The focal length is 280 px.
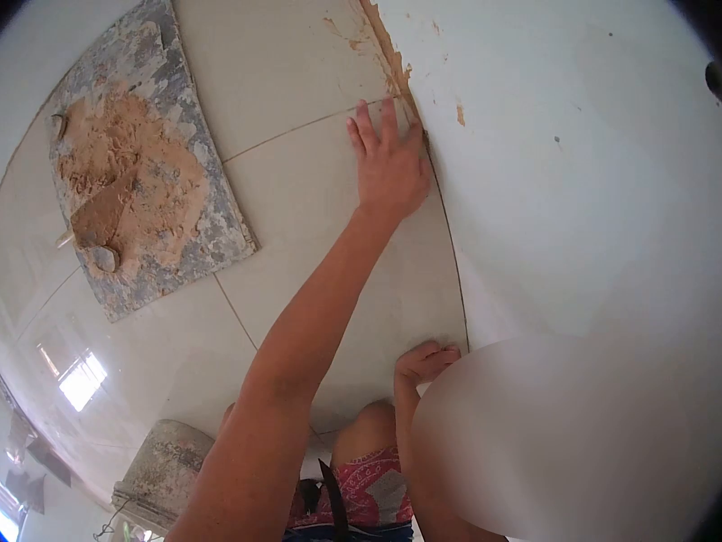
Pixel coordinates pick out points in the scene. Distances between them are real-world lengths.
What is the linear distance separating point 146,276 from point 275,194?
0.292 m

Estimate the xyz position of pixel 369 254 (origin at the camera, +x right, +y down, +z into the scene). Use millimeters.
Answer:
(10, -19, 321)

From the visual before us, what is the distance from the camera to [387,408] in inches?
19.40

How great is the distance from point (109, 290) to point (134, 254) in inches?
5.18

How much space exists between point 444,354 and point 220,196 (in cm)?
46.6

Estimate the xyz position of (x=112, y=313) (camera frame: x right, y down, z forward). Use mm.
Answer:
(-535, 86, 416)

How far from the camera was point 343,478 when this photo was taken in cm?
41.2

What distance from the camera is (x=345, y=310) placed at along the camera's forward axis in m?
0.319

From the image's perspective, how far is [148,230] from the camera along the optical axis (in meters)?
0.371

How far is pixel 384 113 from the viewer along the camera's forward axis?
324 millimetres

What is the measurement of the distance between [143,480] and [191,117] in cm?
74.4

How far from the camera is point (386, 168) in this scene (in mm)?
327

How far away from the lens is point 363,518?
0.334 meters

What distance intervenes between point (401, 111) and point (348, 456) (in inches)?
23.03

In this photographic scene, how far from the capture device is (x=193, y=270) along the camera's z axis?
40.7cm

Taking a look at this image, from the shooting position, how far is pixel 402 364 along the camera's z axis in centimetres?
48.8

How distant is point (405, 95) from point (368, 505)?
2.165 feet

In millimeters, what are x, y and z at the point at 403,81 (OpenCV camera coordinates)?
(67, -283, 343)
